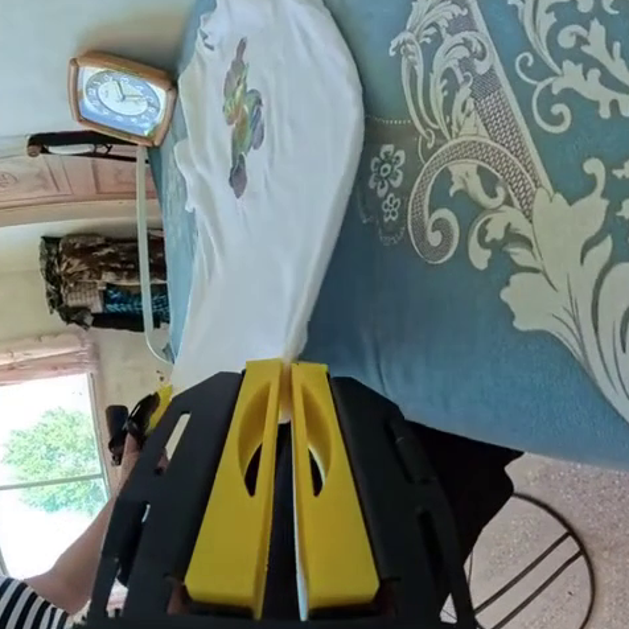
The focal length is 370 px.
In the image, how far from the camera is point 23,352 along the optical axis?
2778 millimetres

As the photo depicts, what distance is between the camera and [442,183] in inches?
9.13

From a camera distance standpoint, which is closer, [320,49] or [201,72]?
[320,49]

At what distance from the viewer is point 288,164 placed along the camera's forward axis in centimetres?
41.9

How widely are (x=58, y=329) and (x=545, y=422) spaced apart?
379.7cm

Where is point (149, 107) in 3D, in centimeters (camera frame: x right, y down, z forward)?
(-56.9, -77.0, 117.6)

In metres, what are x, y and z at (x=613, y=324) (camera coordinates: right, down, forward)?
(0.134, -0.001, 0.138)

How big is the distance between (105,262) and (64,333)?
1.15 m

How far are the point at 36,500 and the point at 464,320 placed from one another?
4.48 metres

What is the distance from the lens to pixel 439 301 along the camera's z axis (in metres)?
0.24

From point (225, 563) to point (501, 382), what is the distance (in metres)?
0.19

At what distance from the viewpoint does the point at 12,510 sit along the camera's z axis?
277.1cm

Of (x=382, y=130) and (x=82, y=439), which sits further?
(x=82, y=439)

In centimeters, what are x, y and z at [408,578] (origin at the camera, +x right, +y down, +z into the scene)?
(1.8, 4.7, 5.6)

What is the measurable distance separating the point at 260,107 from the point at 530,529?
1050 mm

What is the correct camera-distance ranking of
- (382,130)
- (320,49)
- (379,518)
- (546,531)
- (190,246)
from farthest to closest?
(190,246) → (546,531) → (320,49) → (382,130) → (379,518)

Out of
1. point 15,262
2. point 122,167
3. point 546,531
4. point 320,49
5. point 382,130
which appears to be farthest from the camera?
point 15,262

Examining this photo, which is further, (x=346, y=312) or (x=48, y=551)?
(x=48, y=551)

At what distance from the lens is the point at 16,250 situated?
8.115 feet

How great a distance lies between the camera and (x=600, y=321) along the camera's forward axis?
0.14 metres

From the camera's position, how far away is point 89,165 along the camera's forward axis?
179.2 cm

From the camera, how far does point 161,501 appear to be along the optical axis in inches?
2.55

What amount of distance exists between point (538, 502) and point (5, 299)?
13.392 ft
